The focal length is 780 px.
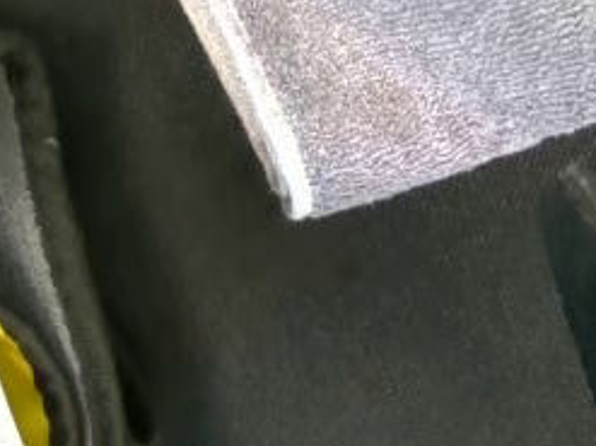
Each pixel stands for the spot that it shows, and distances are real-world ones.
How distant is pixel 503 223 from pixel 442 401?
0.174 ft

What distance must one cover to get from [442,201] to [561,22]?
5.1 centimetres

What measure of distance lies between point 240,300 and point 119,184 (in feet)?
0.152

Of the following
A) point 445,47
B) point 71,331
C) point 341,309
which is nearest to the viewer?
point 71,331

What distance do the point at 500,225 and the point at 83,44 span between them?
0.396ft

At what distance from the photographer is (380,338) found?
22.3cm

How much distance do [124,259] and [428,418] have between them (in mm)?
98

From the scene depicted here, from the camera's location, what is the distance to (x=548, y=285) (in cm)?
22.4

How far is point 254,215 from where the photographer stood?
8.40 inches

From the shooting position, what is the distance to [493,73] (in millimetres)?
202

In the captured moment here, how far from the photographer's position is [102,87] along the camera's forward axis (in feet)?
0.664

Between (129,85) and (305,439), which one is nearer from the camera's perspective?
(129,85)

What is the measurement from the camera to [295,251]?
0.709 feet

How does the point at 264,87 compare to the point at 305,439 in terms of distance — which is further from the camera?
the point at 305,439

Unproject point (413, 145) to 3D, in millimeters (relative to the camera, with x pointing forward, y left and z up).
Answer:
(204, -28, 19)

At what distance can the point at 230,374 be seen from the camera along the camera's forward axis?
0.221m

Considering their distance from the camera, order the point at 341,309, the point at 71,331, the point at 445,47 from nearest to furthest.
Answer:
the point at 71,331
the point at 445,47
the point at 341,309

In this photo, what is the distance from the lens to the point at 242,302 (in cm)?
21.8

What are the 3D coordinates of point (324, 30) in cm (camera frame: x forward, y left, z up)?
(19.8, -0.6, 4.7)

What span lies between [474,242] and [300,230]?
0.153 ft

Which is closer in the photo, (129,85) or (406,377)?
(129,85)

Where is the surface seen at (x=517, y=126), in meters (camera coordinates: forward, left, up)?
(0.205, -0.053, 0.024)

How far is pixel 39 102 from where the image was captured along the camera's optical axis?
17.3 centimetres
